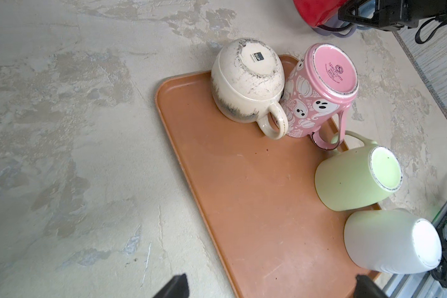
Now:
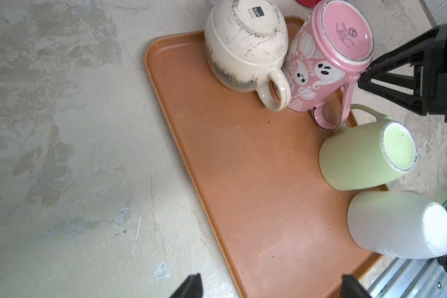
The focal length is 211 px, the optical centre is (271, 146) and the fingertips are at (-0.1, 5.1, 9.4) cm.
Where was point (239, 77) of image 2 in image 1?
[243, 111]
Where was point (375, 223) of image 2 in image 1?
[370, 241]
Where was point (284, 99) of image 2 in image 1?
[282, 129]
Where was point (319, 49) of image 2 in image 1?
[314, 88]
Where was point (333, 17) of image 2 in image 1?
[322, 58]
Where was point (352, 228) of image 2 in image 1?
[350, 247]
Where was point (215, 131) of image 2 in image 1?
[219, 160]
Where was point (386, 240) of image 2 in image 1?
[381, 257]
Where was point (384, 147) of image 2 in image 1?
[372, 169]
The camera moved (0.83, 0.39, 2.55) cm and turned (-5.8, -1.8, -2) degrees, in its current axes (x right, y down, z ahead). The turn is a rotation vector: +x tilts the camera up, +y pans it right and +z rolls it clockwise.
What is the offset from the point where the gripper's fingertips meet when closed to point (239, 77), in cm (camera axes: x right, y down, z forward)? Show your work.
Match in image 1: (243, 111)
Lens distortion: small, but non-square pixels can throw off triangulation
Depth by eye: about 24.5 cm
Right of the camera: about -3.7 cm
Down from the camera: about -7.5 cm
Offset = (right, down, depth) - fingertips = (-3.7, -7.5, 24.5) - (-0.1, 5.1, 9.4) = (-3.6, -12.6, 15.1) cm
If I closed now, would that point be between the fingertips? no
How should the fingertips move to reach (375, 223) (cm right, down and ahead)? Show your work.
Match in image 1: (370, 241)
Lens distortion: small
Without the rotation = (370, 241) rotated by (5.8, 1.8, 2) degrees = (371, 221)
Shift in x = 371 - 375 = -4 px, too small to triangulate
Depth by eye: about 27.5 cm
Right of the camera: about 13.6 cm
Down from the camera: about 9.4 cm
Offset = (right, down, depth) - fingertips = (13.6, 9.4, 27.5) - (-0.1, 5.1, 9.4) = (13.7, 4.3, 18.1) cm
If I closed now, would that point be between the fingertips? no
